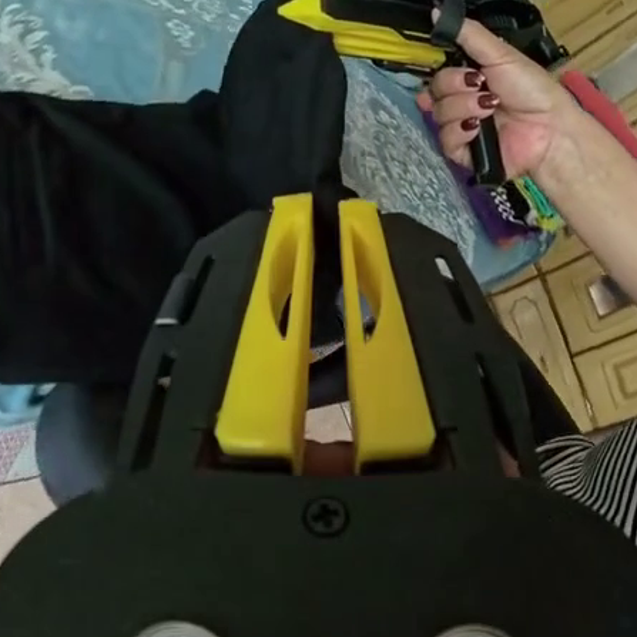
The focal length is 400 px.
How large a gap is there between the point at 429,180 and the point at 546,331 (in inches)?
56.70

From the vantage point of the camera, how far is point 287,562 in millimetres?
52

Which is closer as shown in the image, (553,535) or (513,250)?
(553,535)

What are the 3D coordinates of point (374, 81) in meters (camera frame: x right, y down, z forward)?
(0.142, -0.588, 0.880)

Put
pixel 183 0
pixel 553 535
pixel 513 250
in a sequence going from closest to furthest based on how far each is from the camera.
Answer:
pixel 553 535, pixel 183 0, pixel 513 250

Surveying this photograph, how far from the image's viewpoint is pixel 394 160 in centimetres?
79.4

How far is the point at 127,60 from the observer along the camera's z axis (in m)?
0.412

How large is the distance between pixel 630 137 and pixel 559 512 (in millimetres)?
1598

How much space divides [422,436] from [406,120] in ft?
3.385

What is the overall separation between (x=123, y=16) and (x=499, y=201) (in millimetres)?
945

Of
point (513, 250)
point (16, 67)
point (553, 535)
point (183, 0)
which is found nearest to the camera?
point (553, 535)

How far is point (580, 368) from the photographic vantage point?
1.832 metres

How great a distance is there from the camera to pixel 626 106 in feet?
4.430

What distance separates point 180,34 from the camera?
486mm

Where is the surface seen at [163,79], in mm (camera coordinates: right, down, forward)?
(-215, -310, 447)

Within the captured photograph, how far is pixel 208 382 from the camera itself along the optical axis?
7.6cm

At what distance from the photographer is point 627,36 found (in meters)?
1.188

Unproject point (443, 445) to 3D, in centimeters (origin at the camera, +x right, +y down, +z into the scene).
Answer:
(2.2, 2.4, 7.0)

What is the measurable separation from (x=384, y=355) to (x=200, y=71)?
1.911 ft

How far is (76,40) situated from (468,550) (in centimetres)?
58.0

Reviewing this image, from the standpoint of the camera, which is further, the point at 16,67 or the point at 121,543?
the point at 16,67

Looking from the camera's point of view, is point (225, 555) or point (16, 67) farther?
point (16, 67)

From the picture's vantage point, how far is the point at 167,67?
0.454 metres
